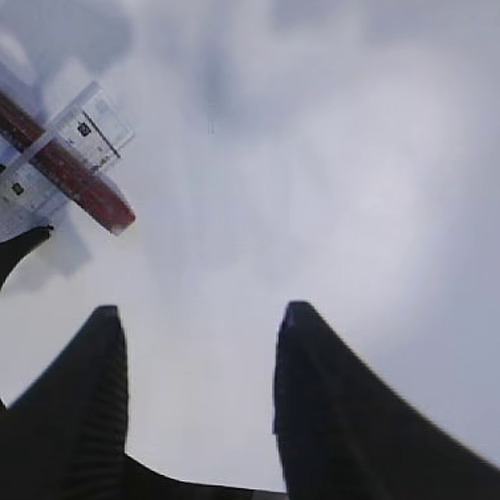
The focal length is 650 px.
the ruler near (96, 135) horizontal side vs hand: left
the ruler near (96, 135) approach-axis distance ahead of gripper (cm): 17
